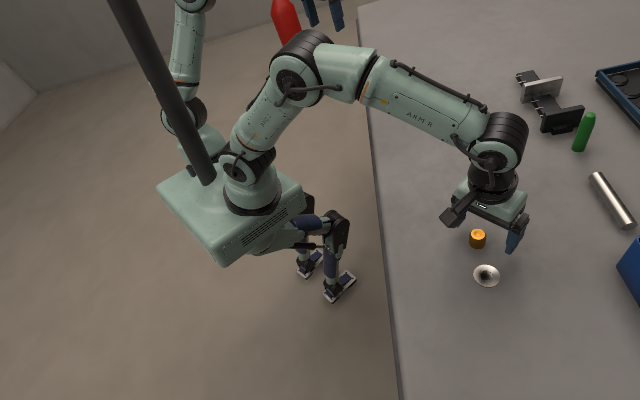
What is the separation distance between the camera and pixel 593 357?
50.3cm

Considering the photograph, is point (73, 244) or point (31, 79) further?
point (31, 79)

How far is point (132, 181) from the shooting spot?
2598 mm

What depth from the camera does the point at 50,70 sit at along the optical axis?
4.274 meters

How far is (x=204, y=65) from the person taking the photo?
356.8 cm

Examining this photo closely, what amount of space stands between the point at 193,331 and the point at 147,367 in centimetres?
25.1

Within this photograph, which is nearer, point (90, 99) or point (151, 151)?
point (151, 151)

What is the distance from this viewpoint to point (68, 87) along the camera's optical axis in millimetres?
4358

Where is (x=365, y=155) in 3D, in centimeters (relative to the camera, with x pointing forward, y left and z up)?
(205.5, -27.3, 26.7)

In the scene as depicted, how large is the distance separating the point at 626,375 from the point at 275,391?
1193 millimetres

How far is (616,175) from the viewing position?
668 mm

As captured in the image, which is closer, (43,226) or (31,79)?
(43,226)

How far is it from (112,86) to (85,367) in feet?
10.962

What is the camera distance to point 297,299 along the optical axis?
159.0 cm

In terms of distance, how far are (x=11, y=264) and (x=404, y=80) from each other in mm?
3033

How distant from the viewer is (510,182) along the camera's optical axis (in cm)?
49.5

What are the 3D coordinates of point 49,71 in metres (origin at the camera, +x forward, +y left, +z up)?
(4.284, 3.388, 1.610)

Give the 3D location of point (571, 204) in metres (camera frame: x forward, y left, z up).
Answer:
(0.658, -0.484, -0.009)

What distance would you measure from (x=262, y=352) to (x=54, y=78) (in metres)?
4.794

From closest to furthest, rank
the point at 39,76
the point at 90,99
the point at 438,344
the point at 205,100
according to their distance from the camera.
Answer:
1. the point at 438,344
2. the point at 205,100
3. the point at 90,99
4. the point at 39,76

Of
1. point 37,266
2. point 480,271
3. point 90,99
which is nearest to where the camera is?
point 480,271

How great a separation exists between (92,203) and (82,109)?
5.979 feet

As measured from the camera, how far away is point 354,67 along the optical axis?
17.98 inches
